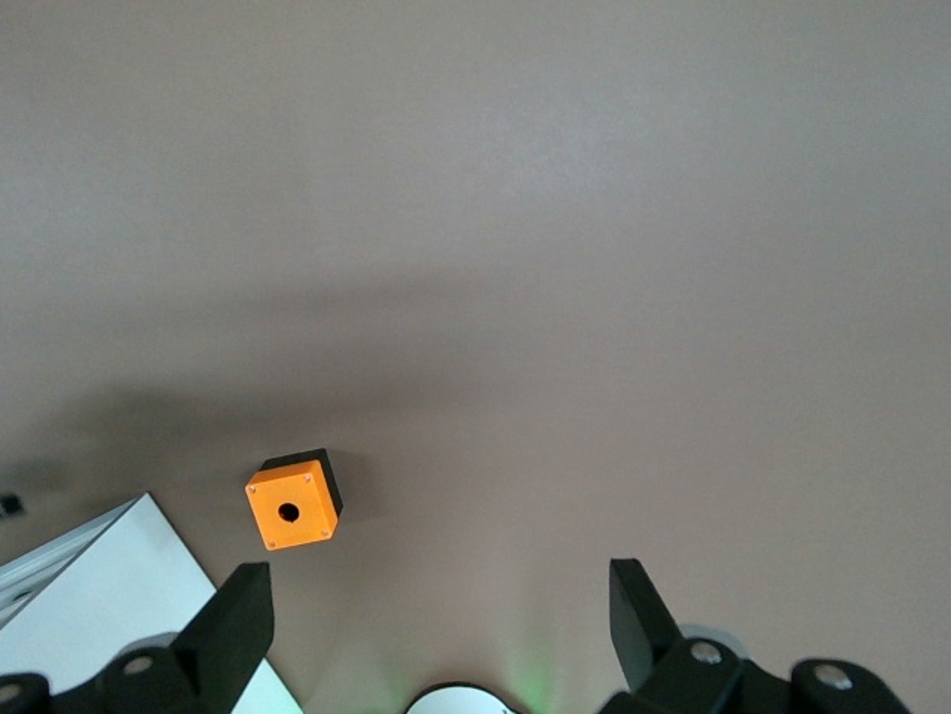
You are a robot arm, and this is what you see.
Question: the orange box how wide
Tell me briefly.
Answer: Something like 88 mm.

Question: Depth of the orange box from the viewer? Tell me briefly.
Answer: Estimated at 596 mm.

